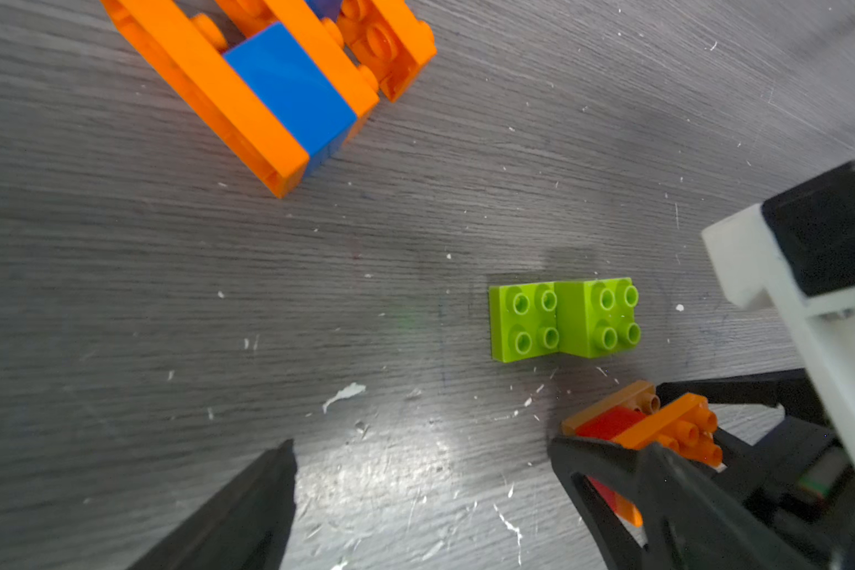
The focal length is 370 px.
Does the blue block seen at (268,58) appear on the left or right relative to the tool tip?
left

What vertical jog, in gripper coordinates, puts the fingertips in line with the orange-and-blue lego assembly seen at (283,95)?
up by 3.2 in

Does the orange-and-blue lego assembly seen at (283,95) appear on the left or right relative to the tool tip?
left

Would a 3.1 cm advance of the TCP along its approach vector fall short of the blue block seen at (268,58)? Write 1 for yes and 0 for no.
1

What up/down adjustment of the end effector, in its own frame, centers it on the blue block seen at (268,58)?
up by 3.5 in

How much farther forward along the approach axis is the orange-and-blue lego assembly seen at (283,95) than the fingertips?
2.0 in

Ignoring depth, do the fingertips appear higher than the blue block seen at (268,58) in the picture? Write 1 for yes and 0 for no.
0

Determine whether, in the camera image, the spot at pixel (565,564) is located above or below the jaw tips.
below

